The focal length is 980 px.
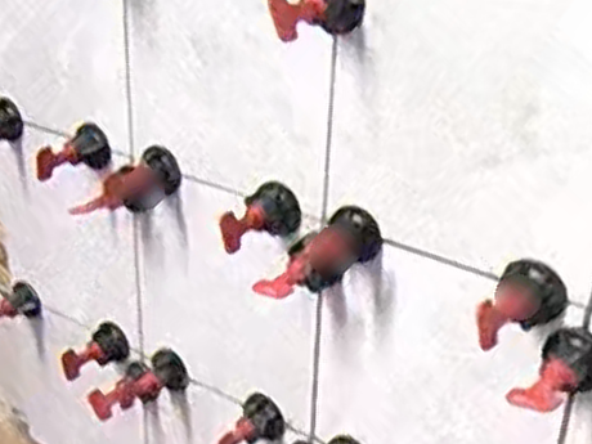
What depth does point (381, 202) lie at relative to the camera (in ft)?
1.701

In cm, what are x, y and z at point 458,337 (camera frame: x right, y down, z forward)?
(8.4, 6.1, 51.9)

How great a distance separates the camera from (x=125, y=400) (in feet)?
2.180

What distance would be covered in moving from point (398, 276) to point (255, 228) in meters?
0.088

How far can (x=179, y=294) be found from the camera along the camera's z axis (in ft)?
2.121

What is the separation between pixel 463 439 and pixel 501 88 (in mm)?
194

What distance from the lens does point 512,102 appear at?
18.01 inches

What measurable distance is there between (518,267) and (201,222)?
8.15 inches

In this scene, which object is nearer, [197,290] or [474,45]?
[474,45]

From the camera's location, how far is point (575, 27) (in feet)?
1.422

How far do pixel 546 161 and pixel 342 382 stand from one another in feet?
0.629

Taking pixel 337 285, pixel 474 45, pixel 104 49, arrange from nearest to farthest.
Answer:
pixel 474 45 < pixel 337 285 < pixel 104 49

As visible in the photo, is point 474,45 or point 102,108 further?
point 102,108

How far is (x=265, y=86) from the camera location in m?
0.544

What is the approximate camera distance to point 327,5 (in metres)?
0.485

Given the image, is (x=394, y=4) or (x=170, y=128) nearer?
(x=394, y=4)

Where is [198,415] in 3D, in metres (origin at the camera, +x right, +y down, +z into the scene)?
(-0.066, 0.133, 0.662)

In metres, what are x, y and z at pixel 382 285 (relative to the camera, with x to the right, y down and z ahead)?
(0.046, 0.034, 0.535)

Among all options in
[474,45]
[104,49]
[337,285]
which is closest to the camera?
[474,45]

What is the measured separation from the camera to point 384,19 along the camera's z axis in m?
0.488

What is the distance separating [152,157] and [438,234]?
0.199 meters

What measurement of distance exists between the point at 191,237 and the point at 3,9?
8.10 inches

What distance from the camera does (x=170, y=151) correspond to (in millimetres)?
600
